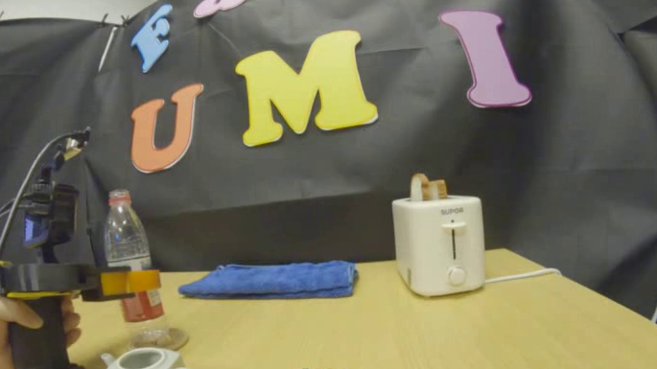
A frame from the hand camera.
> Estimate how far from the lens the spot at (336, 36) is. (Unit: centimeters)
75.9
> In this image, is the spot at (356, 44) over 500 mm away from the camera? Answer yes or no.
yes
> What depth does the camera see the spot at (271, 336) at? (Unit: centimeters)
35.6
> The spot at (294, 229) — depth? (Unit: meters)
0.741
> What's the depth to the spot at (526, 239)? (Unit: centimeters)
58.4
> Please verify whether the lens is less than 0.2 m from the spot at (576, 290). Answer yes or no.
no
